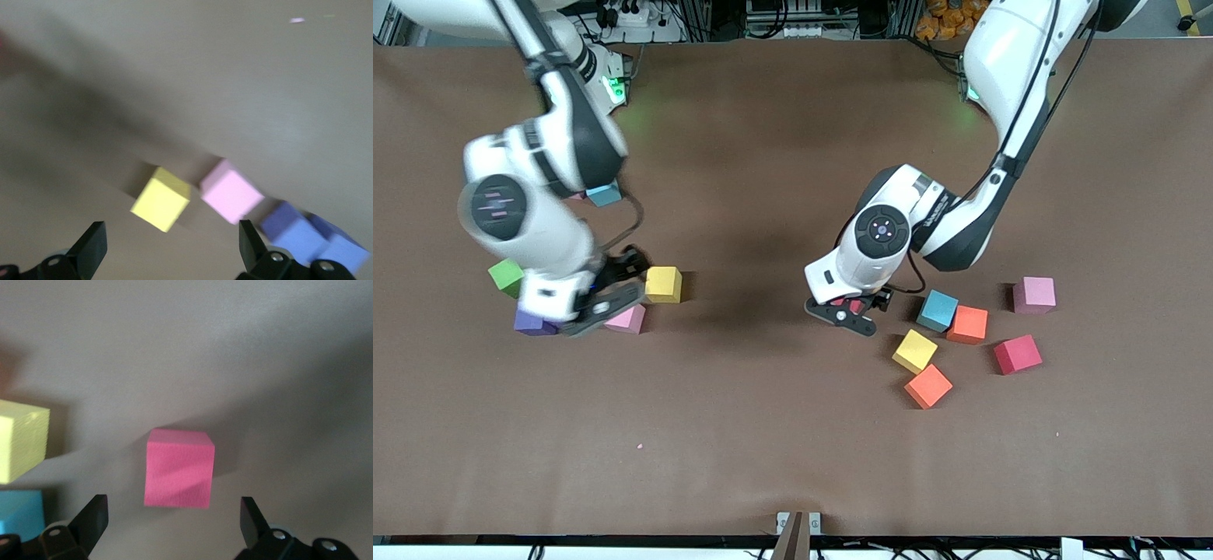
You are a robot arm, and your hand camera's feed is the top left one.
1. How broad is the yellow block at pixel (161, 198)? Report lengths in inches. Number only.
2.5
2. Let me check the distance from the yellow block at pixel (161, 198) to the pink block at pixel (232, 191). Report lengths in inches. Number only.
3.9
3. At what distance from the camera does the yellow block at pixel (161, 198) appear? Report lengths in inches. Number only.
12.6
